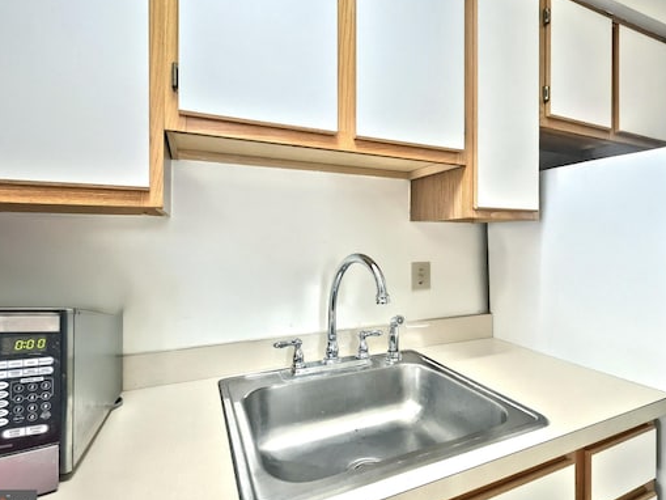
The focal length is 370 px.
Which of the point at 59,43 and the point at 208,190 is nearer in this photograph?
the point at 59,43

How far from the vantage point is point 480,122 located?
1.10 metres

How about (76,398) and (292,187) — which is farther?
(292,187)

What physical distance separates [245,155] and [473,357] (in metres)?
1.03

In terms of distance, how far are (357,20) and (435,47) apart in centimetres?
24

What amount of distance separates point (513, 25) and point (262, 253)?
3.63ft

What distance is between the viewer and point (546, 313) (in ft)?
4.20

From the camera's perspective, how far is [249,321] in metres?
1.22

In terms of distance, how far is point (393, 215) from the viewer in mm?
1393

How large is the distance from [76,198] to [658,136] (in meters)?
2.11

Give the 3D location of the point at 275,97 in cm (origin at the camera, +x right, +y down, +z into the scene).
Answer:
(-14, -37, 90)

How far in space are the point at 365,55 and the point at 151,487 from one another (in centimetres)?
105

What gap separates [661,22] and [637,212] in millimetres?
1120

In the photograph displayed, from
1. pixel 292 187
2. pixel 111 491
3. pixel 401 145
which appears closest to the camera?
pixel 111 491

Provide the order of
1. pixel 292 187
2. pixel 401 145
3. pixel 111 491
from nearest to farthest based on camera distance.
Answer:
1. pixel 111 491
2. pixel 401 145
3. pixel 292 187

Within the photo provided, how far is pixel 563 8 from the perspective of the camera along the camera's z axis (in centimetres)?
125

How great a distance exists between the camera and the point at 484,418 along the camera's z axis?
0.98 meters

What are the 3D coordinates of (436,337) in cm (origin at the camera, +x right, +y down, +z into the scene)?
(41, 34, 144)

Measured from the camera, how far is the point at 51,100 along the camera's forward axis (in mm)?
766

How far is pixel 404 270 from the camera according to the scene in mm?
1414

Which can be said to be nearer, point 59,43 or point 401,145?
point 59,43

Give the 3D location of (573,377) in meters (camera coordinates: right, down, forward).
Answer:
(0.74, 0.39, 1.08)

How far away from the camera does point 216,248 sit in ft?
3.88
